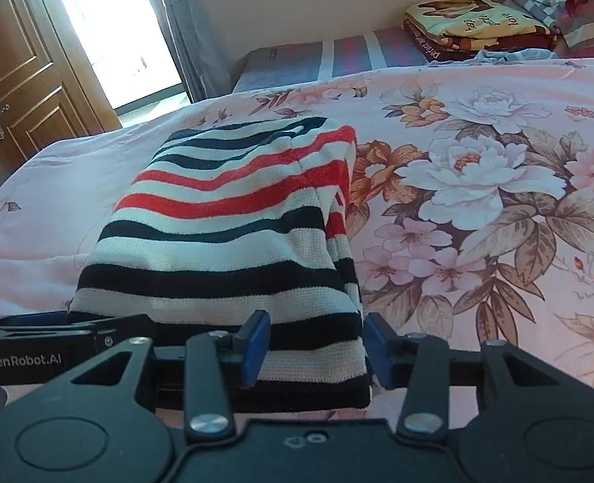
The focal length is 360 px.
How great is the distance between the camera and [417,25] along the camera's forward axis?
1.245 metres

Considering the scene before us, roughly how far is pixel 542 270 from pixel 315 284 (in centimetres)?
15.2

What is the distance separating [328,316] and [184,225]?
0.439ft

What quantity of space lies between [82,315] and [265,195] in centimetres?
15.6

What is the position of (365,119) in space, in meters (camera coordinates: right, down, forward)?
(0.075, -0.135, 0.380)

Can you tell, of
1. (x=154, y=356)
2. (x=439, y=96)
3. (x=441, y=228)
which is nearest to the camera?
(x=154, y=356)

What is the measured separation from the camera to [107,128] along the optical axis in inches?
84.43

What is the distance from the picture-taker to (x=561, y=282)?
18.7 cm

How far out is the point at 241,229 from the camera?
0.793 ft

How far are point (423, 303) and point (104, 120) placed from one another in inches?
99.15

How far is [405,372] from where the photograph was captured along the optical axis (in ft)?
0.294

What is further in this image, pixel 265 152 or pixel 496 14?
pixel 496 14

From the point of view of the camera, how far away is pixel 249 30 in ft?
5.318

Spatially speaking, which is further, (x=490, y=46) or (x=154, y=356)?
(x=490, y=46)

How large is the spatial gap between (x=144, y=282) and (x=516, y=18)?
4.733 ft

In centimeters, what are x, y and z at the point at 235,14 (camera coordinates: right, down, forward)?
(-33.1, -115.1, 156.7)

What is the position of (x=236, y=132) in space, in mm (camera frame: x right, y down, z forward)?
(-63, -113, 362)

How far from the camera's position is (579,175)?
0.798ft

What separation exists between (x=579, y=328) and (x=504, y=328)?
50 mm

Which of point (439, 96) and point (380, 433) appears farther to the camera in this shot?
point (439, 96)

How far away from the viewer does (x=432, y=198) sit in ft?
0.900

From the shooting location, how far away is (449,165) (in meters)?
0.294

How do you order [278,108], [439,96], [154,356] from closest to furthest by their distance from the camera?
[154,356] → [439,96] → [278,108]
